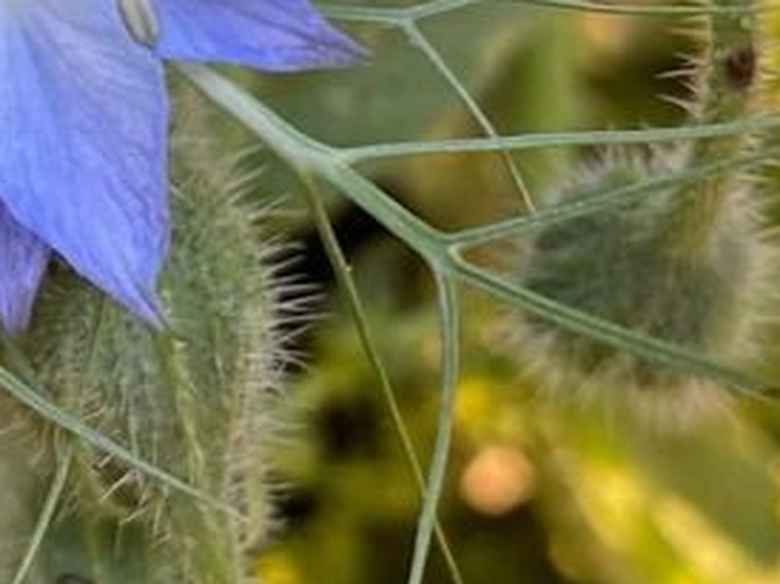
How wide do my fingers need to spread to hold the seed pod at pixel x=650, y=274, in centimetres?
1.1 cm
Find which of the seed pod at pixel x=650, y=274 and the blue petal at pixel x=64, y=115 lies farther from the camera.
the seed pod
